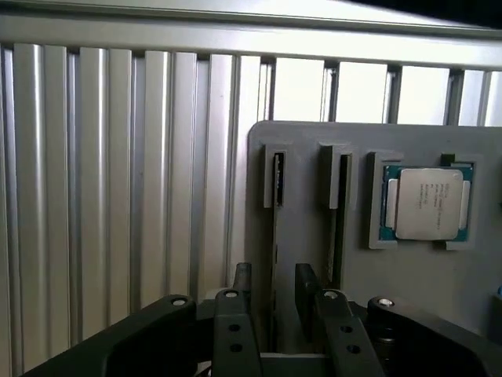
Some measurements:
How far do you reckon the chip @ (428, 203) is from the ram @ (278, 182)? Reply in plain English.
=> About 9 cm apart.
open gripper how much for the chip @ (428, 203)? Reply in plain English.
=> Just about 5 cm.
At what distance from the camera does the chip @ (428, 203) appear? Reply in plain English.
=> It's roughly 18 cm from the lens.
